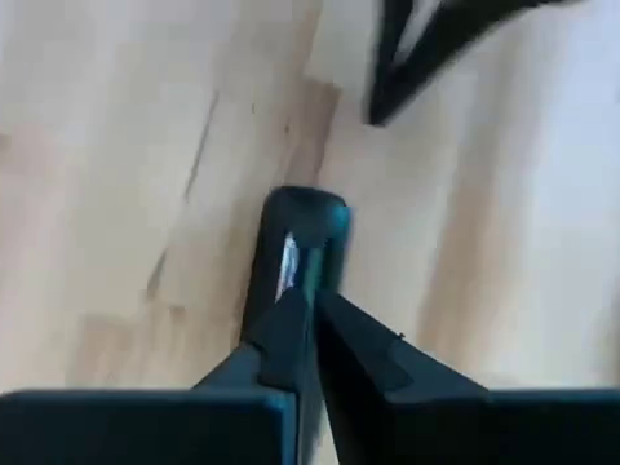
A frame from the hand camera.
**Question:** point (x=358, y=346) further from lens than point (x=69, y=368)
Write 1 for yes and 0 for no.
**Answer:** 0

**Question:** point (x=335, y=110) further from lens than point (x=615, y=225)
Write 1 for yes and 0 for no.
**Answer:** 0

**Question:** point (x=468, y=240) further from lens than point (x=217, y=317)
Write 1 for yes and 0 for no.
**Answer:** 1

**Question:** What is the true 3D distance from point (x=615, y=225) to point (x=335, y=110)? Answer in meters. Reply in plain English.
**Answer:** Point (x=615, y=225) and point (x=335, y=110) are 0.178 meters apart.

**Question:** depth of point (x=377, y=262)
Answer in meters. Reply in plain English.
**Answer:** Point (x=377, y=262) appears at a camera distance of 0.210 meters.

